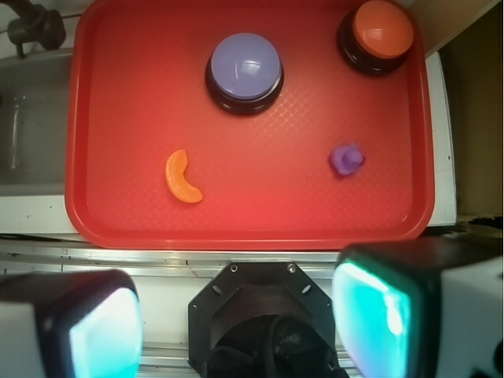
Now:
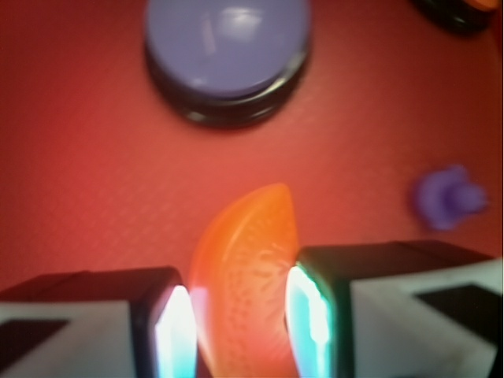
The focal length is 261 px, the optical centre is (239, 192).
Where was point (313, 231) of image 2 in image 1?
[277, 168]
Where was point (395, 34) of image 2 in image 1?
[331, 75]
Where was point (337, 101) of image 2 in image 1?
[296, 107]
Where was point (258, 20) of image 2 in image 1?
[259, 66]
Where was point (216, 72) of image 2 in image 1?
[239, 87]
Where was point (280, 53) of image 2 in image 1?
[268, 82]
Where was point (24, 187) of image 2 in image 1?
[135, 131]
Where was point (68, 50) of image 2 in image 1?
[165, 66]
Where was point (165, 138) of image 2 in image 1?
[210, 116]
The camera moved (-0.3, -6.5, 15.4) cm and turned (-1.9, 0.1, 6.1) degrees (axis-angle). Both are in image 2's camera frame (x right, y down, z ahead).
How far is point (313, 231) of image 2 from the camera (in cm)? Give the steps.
Match in image 1: (277, 168)
Lens distortion: small
With the camera's turn undone = (277, 168) rotated by (1.9, -0.1, -6.1) degrees = (273, 155)
Disparity in y = 155 - 231 = -76 px
Pixels from centre = 155 - 192 = -37 px
Depth = (focal length * move down - pixels from centre * move ahead) / disparity = (261 * (-6.5) - (-37) * 15.4) / (-76) = (-1696.5 - (-569.8)) / (-76) = -1126.7 / (-76) = 14.8 cm
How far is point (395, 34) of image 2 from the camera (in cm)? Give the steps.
Match in image 1: (331, 75)
Lens distortion: too large to triangulate
Estimated depth: about 15.4 cm
